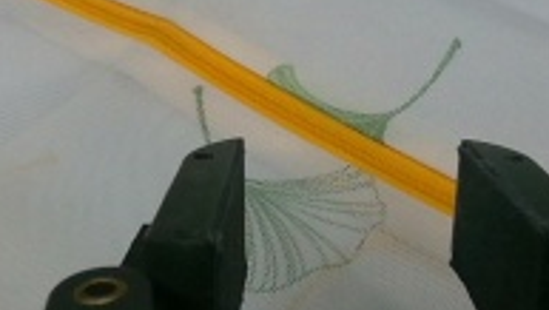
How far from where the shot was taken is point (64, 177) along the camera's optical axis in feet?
0.499

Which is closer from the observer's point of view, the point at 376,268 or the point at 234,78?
the point at 376,268

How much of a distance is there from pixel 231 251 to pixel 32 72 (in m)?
0.115

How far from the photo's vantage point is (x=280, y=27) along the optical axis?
0.182 metres

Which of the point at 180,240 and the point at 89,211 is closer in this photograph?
the point at 180,240

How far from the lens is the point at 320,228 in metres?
0.143

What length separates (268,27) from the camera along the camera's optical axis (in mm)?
182

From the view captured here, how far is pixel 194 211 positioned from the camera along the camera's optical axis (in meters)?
0.078

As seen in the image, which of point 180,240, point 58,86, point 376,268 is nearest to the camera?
point 180,240

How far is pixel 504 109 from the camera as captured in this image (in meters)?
0.163

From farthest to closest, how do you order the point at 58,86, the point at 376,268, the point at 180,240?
the point at 58,86 > the point at 376,268 > the point at 180,240

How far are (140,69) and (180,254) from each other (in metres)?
0.110

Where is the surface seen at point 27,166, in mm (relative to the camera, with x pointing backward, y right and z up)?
(-154, -61, -3)

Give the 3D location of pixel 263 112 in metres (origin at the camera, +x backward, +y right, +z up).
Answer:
(-0.163, -0.003, 0.011)

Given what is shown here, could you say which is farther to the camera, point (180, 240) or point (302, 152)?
point (302, 152)

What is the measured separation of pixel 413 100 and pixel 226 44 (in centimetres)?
5.6

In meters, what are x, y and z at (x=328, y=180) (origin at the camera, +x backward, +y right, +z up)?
(-0.151, 0.013, -0.006)

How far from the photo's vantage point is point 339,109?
164mm

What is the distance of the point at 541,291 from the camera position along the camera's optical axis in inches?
2.75

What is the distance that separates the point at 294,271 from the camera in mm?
137

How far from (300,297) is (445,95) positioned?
2.77 inches

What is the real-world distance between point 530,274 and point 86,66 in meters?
0.136

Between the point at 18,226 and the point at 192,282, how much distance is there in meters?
0.088
